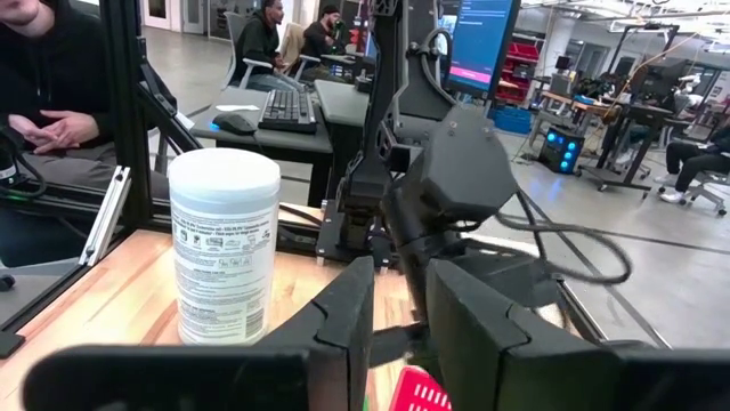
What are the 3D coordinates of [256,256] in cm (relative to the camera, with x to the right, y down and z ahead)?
(-11.2, 5.1, 38.2)

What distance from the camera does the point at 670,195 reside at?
443.3cm

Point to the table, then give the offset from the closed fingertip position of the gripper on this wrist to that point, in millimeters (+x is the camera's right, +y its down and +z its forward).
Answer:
(137, 299), offset (-304, 101, 364)

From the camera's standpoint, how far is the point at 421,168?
245mm

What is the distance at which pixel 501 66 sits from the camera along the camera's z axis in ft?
2.572

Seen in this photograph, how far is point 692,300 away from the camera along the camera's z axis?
2.501 meters

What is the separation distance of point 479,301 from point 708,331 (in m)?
3.035

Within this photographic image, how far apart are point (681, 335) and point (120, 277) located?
2780 mm

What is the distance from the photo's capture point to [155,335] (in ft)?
1.405

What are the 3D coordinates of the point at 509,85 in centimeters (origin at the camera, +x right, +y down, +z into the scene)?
(205.4, -173.2, 524.6)

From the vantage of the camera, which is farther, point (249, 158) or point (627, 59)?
point (627, 59)

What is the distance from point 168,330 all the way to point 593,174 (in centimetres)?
531.8

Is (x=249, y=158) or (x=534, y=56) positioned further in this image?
(x=534, y=56)

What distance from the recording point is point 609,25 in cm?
455.2

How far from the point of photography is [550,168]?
16.095 feet

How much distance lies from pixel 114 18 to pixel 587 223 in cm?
381.6

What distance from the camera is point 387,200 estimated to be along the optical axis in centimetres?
31.9

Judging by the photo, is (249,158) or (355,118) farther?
(355,118)
